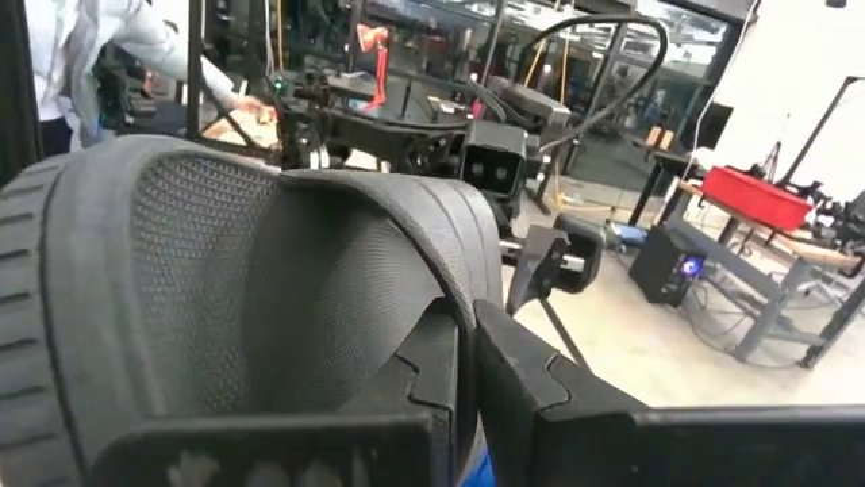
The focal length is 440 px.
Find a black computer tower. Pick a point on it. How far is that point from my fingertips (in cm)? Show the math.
Where the fingertips would meet: pixel (475, 316), depth ≈ 10.9 cm
Black computer tower: pixel (668, 263), depth ≈ 345.4 cm
Ahead = object depth - fingertip depth = 345.4 - 10.9 = 334.5 cm
Right of the fingertips ≈ 184.5 cm
Down from the fingertips ≈ 15.3 cm
Total distance = sqrt(ahead^2 + right^2 + down^2) = sqrt(334.5^2 + 184.5^2 + 15.3^2) = 382.3 cm
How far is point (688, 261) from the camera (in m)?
3.362
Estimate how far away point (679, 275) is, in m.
3.388
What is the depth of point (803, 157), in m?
3.824
